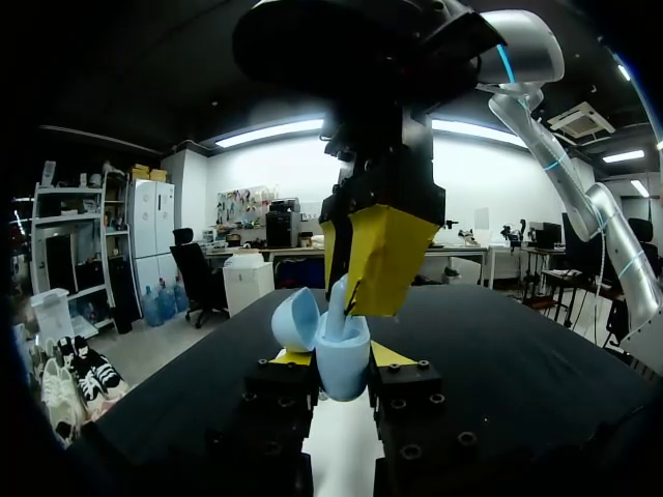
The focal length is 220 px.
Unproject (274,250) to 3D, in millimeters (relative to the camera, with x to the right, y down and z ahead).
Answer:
(-904, -134, 2619)

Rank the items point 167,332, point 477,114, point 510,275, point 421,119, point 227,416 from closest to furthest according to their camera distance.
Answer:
point 421,119 → point 227,416 → point 167,332 → point 477,114 → point 510,275

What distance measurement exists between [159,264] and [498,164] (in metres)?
5.436

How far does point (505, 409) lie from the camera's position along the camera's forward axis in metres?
0.142

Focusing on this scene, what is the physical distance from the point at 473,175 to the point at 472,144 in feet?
1.867

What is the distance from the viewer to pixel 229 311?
2148 millimetres

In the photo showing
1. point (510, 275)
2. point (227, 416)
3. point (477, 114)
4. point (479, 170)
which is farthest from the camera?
point (510, 275)

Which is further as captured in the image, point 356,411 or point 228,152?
point 228,152

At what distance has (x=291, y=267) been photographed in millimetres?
2825

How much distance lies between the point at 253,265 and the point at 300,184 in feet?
5.123

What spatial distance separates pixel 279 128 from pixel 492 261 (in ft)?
11.228

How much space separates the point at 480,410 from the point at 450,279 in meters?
2.916

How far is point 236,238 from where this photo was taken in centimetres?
315.0

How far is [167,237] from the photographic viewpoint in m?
2.458

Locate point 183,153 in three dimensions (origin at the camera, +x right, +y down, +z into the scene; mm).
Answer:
(-2705, -1780, 2554)

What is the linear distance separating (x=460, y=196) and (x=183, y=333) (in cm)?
397.1

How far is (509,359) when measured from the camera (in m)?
0.224

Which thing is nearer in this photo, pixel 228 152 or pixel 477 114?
pixel 477 114

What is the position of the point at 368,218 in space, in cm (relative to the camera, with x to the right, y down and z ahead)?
(0.7, -1.3, 6.6)

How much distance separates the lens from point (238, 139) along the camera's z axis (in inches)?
103.84

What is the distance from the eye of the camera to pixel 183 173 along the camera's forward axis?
2.597 metres

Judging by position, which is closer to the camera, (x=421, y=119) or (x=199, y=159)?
(x=421, y=119)

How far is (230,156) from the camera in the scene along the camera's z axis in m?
3.119
